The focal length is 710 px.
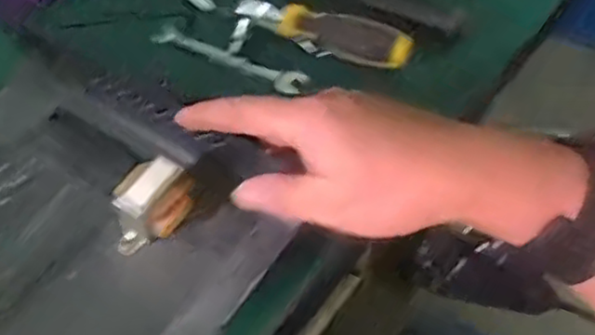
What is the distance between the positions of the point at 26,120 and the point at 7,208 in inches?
2.53

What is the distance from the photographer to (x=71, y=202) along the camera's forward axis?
1.283 ft

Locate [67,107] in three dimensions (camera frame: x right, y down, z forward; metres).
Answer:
(-0.145, -0.038, 0.437)

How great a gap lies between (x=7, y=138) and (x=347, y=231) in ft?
0.73

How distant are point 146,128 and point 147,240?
0.08 m

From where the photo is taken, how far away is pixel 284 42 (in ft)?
1.61

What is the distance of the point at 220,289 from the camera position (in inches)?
14.52

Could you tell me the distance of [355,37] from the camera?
0.47 meters

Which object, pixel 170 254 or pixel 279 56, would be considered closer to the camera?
pixel 170 254

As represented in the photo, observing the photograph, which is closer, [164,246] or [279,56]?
[164,246]

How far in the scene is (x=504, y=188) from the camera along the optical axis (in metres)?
0.33

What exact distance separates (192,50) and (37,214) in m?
0.17

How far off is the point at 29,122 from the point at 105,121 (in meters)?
0.05

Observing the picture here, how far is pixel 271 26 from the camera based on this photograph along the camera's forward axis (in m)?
0.49

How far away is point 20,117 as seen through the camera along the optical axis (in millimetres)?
431

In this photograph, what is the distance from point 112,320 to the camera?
1.163ft

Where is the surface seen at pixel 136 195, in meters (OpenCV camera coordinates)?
(-0.083, 0.015, 0.361)

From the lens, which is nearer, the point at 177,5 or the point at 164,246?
the point at 164,246

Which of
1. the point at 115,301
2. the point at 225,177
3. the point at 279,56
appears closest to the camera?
the point at 115,301

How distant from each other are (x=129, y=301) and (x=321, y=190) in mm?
116

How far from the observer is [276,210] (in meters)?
0.35

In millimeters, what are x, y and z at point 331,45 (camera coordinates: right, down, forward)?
(22, -82, 475)

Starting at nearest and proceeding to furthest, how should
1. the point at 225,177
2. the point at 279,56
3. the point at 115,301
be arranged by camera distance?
the point at 115,301, the point at 225,177, the point at 279,56
